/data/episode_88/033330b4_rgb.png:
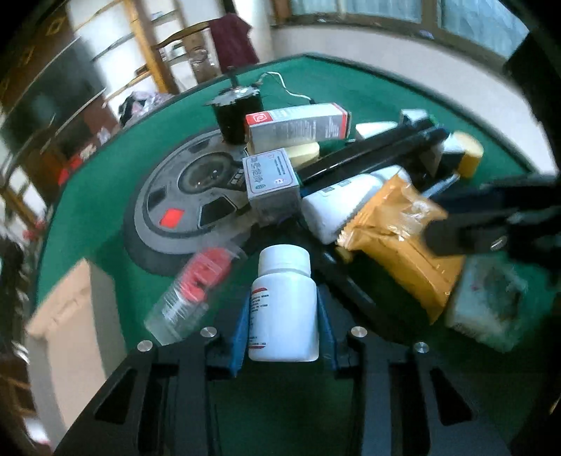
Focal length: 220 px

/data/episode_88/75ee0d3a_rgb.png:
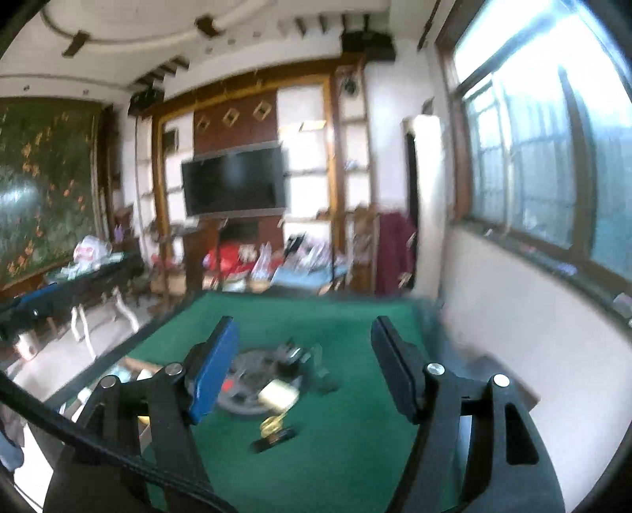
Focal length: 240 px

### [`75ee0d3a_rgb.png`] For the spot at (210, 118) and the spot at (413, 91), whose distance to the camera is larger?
spot at (210, 118)

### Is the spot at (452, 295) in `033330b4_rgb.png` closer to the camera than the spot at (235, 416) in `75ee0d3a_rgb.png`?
yes

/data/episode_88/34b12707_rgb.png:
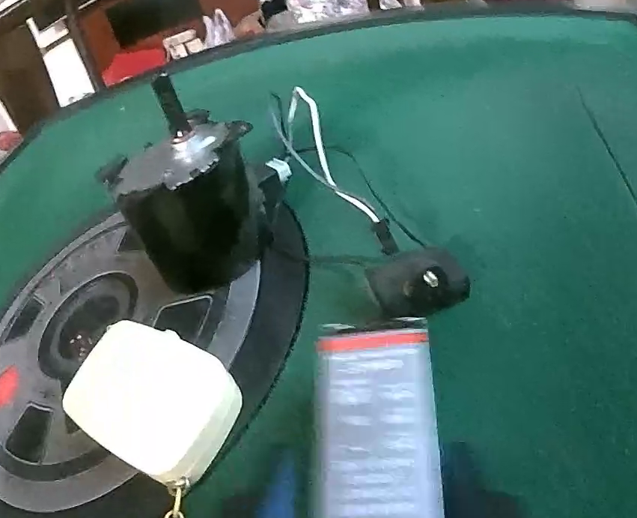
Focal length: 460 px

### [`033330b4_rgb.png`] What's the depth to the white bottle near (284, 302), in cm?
9.3

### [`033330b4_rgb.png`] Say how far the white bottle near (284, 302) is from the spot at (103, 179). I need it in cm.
38.2

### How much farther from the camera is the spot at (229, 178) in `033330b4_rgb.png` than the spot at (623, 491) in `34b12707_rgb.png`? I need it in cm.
9.6

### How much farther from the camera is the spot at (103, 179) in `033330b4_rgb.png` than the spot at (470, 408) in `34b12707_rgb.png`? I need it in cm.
14.1

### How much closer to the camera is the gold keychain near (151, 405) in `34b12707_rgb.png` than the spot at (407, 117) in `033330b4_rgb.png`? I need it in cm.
2.7

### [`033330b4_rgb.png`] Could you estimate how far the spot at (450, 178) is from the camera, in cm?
14.3

